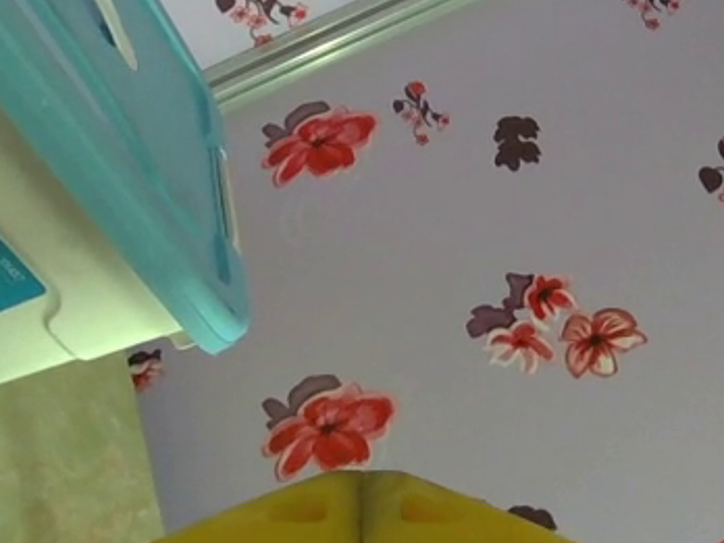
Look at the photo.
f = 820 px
The spot at column 313, row 410 — depth?
A: 105.9 cm
B: 72.8 cm
-> B
What is the distance between the camera and the spot at column 111, row 442?
A: 29.3 cm
B: 62.2 cm
-> B
Depth of the spot at column 55, row 286 from the viewer?
A: 17.0 cm
B: 24.5 cm
C: 35.4 cm
D: 51.1 cm
-> C
What's the distance to the spot at column 689, row 154 from the camera position?
A: 157.7 cm
B: 33.2 cm
C: 72.4 cm
D: 343.5 cm
-> C
Report the depth value at the spot at column 673, row 286.
A: 69.4 cm
B: 16.4 cm
C: 33.8 cm
-> A
Find the depth of the spot at column 437, row 202.
A: 76.2 cm
B: 440.5 cm
C: 245.4 cm
D: 136.7 cm
-> A
Guess how far the spot at column 643, row 231 is from the lens.
A: 71.2 cm
B: 40.3 cm
C: 22.8 cm
-> A
